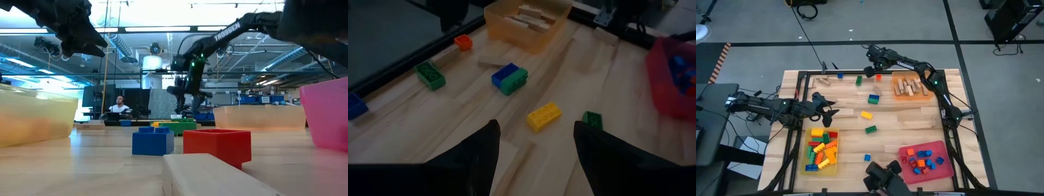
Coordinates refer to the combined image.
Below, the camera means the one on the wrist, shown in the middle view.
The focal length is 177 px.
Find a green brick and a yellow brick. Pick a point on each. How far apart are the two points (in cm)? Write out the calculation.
Green brick: pixel (592, 119), depth ≈ 33.9 cm
Yellow brick: pixel (544, 115), depth ≈ 32.8 cm
Offset across the image ≈ 9.6 cm
Depth offset = 33.9 − 32.8 = 1.1 cm
Straight-line distance = √(offset across the image² + depth offset²) = √(9.6² + 1.1²) = 9.7 cm
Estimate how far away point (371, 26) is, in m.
1.774
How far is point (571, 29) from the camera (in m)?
0.599
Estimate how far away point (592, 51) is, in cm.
53.3
